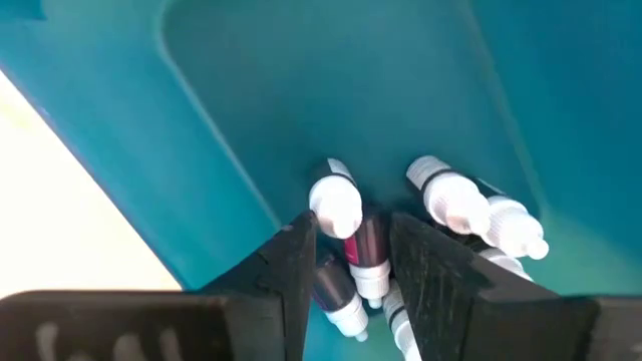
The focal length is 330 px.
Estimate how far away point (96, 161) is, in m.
0.076
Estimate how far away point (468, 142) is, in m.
0.134
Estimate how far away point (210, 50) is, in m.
0.122
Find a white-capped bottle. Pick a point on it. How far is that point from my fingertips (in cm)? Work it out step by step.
Where the fingertips would meet: pixel (352, 237), depth ≈ 10.9 cm
White-capped bottle: pixel (516, 232), depth ≈ 10.2 cm
Ahead = object depth − fingertip depth = 10.2 − 10.9 = -0.7 cm
Right of the fingertips ≈ 5.1 cm
Down from the fingertips ≈ -0.3 cm
Total distance = √(ahead² + right² + down²) = √((-0.7)² + 5.1² + (-0.3)²) = 5.2 cm
